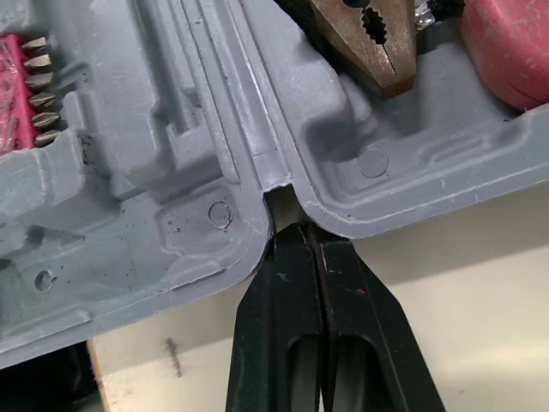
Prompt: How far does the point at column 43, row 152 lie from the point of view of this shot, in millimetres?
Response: 107 millimetres

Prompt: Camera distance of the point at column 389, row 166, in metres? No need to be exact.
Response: 0.09 metres

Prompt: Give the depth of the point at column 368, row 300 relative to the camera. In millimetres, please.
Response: 65 millimetres

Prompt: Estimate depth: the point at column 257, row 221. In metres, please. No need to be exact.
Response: 0.08 metres

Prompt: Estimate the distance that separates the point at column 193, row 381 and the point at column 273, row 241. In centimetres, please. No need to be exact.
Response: 6 centimetres

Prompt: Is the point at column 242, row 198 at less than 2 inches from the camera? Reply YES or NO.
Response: NO

